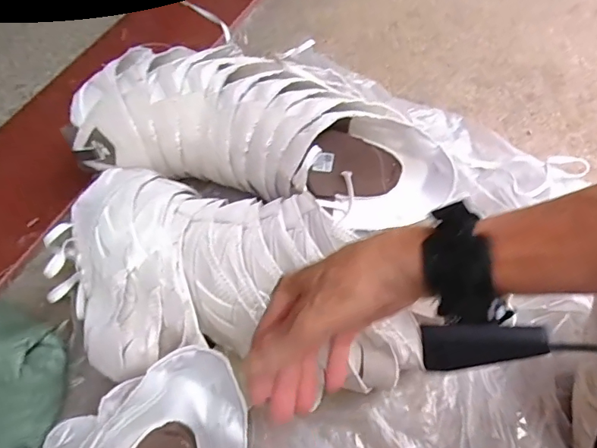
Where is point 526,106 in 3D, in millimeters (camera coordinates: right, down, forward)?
(385, -198, 749)

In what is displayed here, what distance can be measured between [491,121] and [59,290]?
66.4 cm

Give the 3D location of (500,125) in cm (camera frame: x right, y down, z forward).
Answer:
(33.1, -16.1, 73.2)

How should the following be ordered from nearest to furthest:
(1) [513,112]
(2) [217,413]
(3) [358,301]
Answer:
(3) [358,301] < (2) [217,413] < (1) [513,112]

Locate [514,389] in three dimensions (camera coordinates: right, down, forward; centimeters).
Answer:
(24.7, 18.9, 50.8)

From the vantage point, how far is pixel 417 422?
0.513 metres

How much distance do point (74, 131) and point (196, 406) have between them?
352 millimetres

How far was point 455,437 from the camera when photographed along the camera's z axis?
0.505 metres

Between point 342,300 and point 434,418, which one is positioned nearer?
point 342,300

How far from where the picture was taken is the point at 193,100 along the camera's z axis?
0.577 metres

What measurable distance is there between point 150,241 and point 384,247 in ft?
1.005

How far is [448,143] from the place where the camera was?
700 millimetres

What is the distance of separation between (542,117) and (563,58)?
152mm

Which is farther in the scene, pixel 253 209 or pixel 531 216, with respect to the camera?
pixel 253 209

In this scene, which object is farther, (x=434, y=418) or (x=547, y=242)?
(x=434, y=418)

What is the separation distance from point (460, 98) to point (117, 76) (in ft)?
1.739

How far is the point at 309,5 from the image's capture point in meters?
0.866

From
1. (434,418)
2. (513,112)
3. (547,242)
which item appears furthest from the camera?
(513,112)

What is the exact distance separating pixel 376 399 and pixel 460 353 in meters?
0.304

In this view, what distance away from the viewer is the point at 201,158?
59.1 cm

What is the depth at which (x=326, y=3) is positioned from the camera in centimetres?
87.0

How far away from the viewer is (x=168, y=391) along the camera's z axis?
439mm

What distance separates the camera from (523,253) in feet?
0.732
